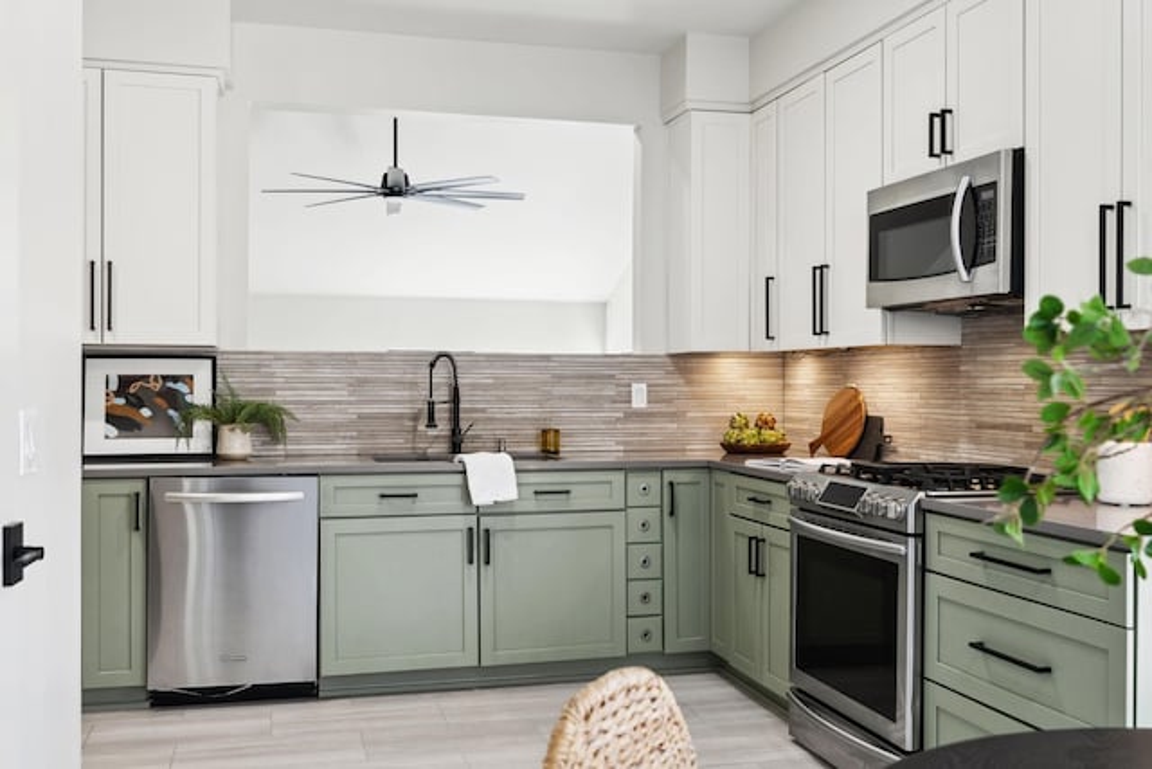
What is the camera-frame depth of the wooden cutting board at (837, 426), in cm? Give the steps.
Edges: (857, 387), (827, 455)
Actual span across the line of sight ≈ 30.0 cm
Span in pixels = sqrt((857 - 827)^2 + (455 - 387)^2) = 74 px
Focal length ≈ 1150 px
Distance = focal length * actual span / span in pixels = 1150 * 30.0 / 74 = 466.2 cm
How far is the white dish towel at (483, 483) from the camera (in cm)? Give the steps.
Edges: (456, 457), (517, 499)
Actual span across the line of sight ≈ 28.1 cm
Span in pixels = sqrt((517 - 456)^2 + (499 - 457)^2) = 74 px
Distance = focal length * actual span / span in pixels = 1150 * 28.1 / 74 = 436.7 cm
